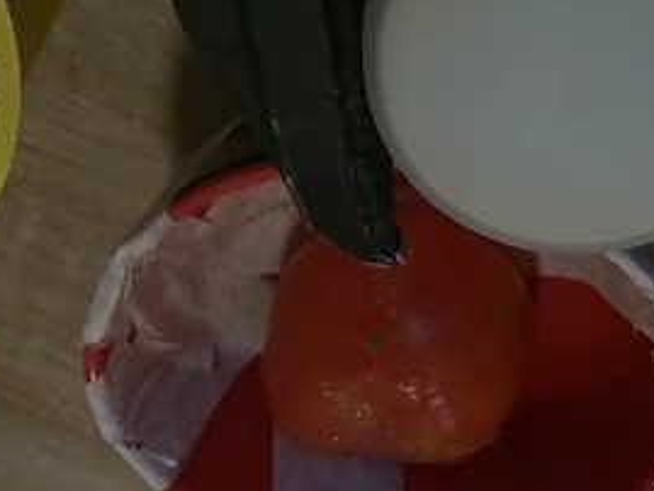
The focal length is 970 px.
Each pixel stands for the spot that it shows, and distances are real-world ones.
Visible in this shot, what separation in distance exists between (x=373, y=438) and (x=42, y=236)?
0.11 m

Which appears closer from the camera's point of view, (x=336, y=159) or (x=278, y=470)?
(x=336, y=159)

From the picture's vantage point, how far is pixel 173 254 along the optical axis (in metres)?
0.21

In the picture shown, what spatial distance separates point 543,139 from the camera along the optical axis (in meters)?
0.08

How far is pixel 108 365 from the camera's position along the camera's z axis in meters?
0.22

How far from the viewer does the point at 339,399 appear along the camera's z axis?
9.39 inches

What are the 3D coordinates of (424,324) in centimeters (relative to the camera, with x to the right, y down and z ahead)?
(2.3, 1.8, 22.2)

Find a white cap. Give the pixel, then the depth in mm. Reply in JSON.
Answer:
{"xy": [589, 30], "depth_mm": 72}

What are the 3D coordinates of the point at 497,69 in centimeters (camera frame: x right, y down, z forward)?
(1.3, -1.3, 7.5)

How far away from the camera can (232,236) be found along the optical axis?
0.23 meters

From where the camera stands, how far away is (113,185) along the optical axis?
269 millimetres

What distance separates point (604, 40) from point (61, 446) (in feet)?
1.03

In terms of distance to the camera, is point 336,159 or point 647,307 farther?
point 647,307

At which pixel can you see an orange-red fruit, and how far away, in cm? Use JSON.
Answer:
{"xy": [404, 346], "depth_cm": 22.5}

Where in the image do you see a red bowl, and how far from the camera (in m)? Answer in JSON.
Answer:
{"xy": [404, 475], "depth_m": 0.255}

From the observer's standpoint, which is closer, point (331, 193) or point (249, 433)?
point (331, 193)

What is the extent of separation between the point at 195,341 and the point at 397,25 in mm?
178

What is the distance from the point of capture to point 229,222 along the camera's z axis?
8.62 inches

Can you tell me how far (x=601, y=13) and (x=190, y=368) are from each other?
18.8cm

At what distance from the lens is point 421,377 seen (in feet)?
0.75
